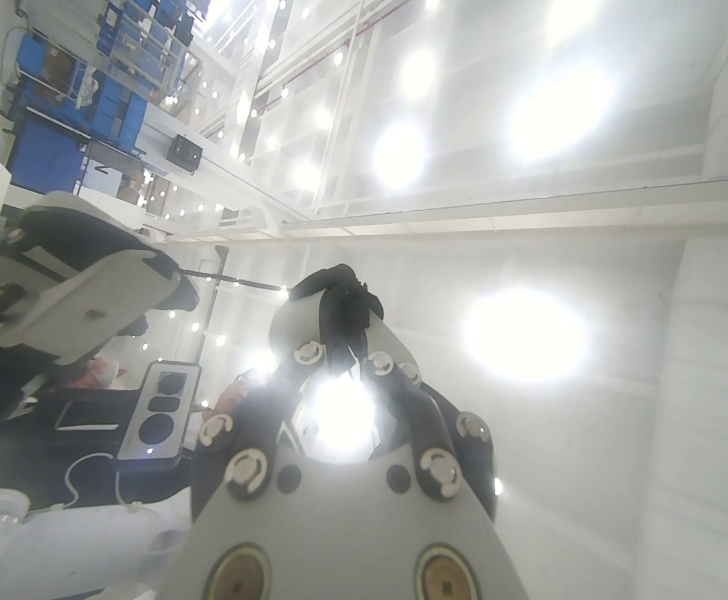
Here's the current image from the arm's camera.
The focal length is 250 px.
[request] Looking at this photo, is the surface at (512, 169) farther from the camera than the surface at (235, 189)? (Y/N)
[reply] N
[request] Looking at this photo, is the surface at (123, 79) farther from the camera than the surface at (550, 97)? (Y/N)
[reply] N
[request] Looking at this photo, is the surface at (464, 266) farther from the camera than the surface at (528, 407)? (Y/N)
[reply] Y
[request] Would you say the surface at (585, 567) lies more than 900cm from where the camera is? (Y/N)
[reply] N
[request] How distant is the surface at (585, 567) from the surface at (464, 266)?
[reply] It comes to 555cm.
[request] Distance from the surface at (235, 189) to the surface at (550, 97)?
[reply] About 736cm apart.
